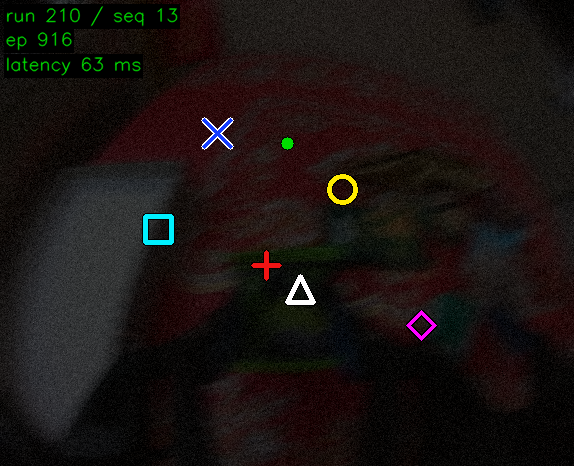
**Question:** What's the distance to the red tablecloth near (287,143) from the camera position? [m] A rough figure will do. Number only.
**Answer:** 0.22

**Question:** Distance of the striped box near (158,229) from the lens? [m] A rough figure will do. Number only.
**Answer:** 0.13

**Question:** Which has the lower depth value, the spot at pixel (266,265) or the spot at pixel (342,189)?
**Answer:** spot at pixel (266,265)

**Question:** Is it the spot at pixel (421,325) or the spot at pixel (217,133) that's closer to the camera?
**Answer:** spot at pixel (421,325)

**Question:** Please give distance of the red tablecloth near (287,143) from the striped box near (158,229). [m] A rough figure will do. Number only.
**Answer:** 0.15

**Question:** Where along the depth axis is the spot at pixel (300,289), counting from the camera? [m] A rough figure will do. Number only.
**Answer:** 0.11

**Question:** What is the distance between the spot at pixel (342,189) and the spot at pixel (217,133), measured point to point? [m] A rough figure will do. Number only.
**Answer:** 0.16

